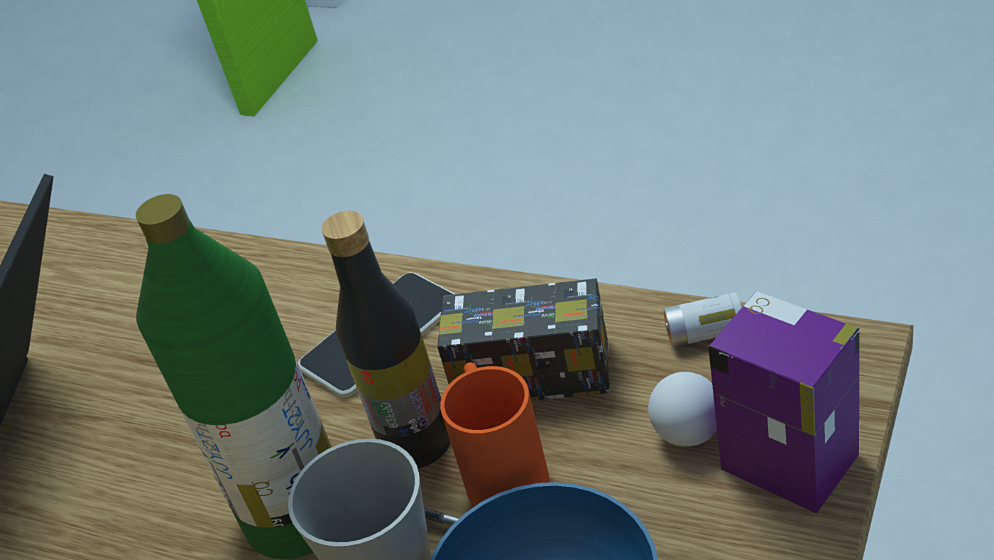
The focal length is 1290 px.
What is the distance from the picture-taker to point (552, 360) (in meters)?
1.03

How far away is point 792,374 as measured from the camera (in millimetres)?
855

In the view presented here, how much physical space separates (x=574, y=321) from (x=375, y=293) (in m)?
0.17

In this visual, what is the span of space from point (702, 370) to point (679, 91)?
1574 millimetres

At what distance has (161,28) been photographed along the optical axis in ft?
10.32

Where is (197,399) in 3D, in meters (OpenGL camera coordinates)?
(-0.202, -0.081, -0.872)

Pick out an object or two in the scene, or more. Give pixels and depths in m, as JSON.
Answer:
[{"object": "box", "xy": [530, 336], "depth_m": 1.014}, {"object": "battery", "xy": [700, 319], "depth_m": 1.057}]

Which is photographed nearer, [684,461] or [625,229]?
[684,461]

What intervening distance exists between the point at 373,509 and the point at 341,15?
88.11 inches

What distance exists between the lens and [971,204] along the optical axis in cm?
215.8

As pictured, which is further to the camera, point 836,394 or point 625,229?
point 625,229

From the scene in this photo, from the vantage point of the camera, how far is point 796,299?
6.785 feet

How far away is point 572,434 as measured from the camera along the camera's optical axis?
40.50 inches

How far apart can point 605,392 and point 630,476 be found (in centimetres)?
8.9

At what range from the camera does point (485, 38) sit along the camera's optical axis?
9.293 ft

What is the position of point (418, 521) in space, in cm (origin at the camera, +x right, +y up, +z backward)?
(-5.3, -16.4, -88.2)

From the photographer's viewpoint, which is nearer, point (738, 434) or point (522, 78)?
point (738, 434)

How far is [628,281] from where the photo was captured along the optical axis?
7.122ft
